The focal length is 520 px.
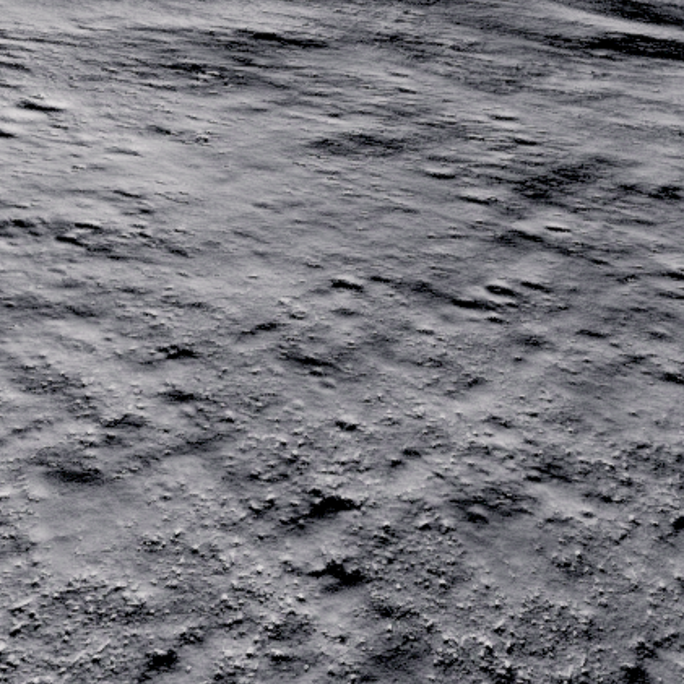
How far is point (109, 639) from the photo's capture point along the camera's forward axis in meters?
6.54

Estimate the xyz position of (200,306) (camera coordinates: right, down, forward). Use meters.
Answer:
(-2.99, -0.81, 11.34)

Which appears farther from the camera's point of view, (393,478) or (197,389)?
(197,389)

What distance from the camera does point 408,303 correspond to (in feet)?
40.6

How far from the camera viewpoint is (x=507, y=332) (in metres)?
11.9

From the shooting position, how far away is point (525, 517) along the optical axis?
832cm

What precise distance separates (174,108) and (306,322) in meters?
14.8

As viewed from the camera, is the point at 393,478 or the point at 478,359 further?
the point at 478,359

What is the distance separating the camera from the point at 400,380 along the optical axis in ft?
33.9

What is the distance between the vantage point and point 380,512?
815 cm

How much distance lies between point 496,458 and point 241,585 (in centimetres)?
457

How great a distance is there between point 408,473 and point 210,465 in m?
3.15

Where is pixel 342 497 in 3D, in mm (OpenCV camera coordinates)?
(29, 2354, 8273)

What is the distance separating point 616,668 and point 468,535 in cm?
237

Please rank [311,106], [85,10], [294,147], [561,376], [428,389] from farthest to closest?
[85,10], [311,106], [294,147], [561,376], [428,389]

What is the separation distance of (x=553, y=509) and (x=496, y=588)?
1.77 m

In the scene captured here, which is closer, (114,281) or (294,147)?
(114,281)

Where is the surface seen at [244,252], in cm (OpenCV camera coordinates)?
(-243, -230, 1318)

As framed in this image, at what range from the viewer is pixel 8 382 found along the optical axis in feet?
29.9

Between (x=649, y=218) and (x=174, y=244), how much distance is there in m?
15.4

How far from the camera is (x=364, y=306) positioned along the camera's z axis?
475 inches

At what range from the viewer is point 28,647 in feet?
20.9

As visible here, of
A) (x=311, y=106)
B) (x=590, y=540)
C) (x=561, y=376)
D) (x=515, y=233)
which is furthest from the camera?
(x=311, y=106)
